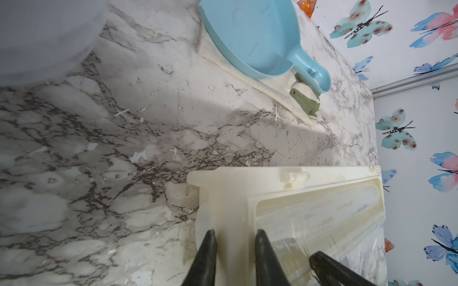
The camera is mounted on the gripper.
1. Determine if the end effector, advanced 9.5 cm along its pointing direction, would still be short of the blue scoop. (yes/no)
yes
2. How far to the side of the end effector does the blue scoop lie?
2.7 cm to the right
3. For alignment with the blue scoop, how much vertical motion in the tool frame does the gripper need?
12.1 cm up
